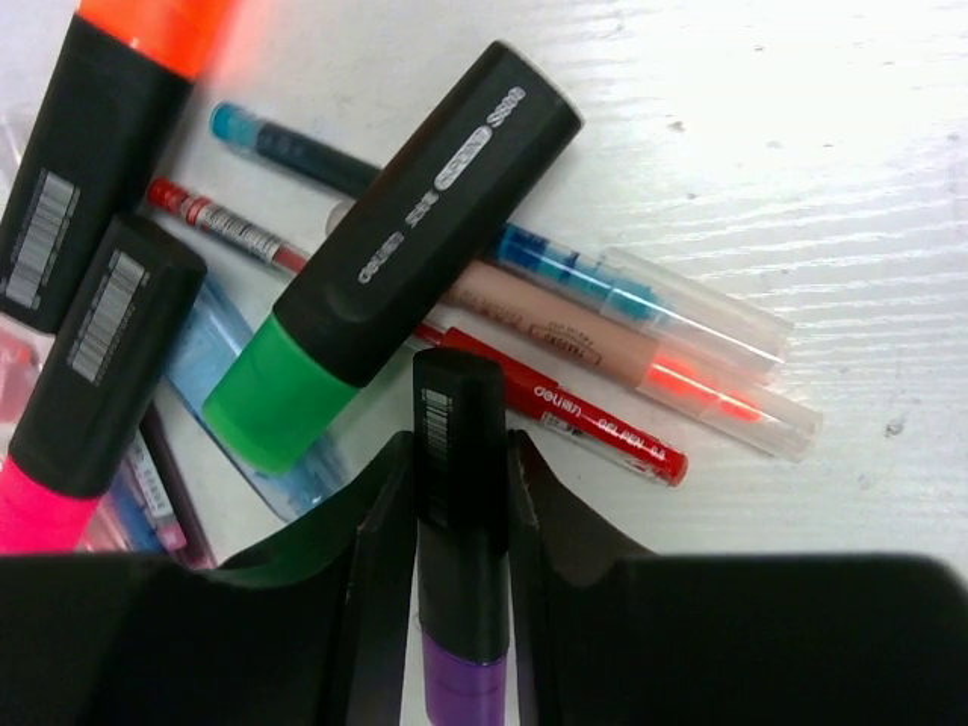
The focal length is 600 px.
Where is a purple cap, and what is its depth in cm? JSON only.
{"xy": [462, 688], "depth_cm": 14.2}
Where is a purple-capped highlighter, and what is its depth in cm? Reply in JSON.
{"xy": [459, 386], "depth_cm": 12.4}
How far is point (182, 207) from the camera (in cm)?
14.9
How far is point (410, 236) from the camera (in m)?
0.119
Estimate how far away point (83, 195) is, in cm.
13.6
